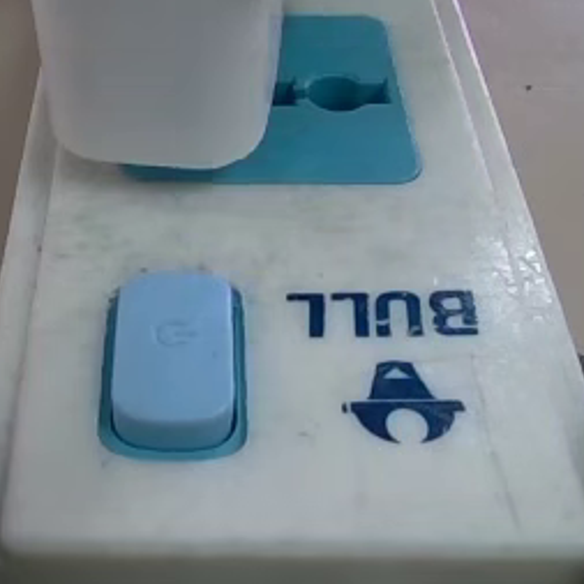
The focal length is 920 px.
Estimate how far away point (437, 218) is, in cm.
10.2
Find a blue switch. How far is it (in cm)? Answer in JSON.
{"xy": [171, 365], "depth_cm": 8.5}
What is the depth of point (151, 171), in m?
0.107
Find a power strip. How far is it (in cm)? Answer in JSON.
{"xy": [414, 504], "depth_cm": 7.8}
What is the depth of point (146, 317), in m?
0.089
